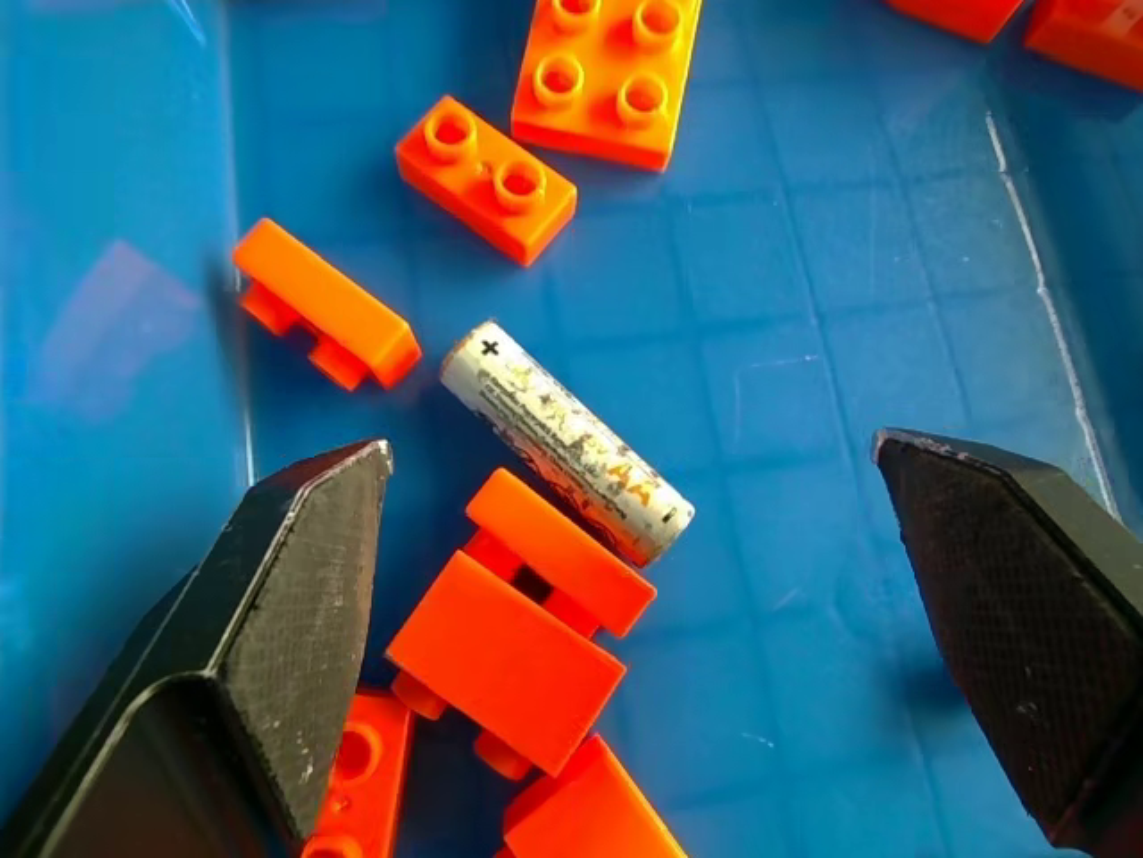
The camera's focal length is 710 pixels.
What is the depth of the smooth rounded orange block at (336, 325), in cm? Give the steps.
Real span ≈ 3.4 cm
Edges: (236, 250), (404, 377)
Span in the image = √((404 - 236)² + (377 - 250)²) = 211 px
Depth = focal length · real span / span in the image = 710 · 3.4 / 211 = 11.4 cm
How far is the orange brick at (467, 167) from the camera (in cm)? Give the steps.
Real span ≈ 3.1 cm
Edges: (413, 129), (556, 231)
Span in the image = √((556 - 413)² + (231 - 129)²) = 176 px
Depth = focal length · real span / span in the image = 710 · 3.1 / 176 = 12.5 cm
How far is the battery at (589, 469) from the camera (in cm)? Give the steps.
Real span ≈ 4.6 cm
Edges: (456, 345), (671, 545)
Span in the image = √((671 - 456)² + (545 - 345)²) = 294 px
Depth = focal length · real span / span in the image = 710 · 4.6 / 294 = 11.1 cm
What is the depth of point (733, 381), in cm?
13.2
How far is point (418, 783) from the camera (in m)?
0.113
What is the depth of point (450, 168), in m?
0.126
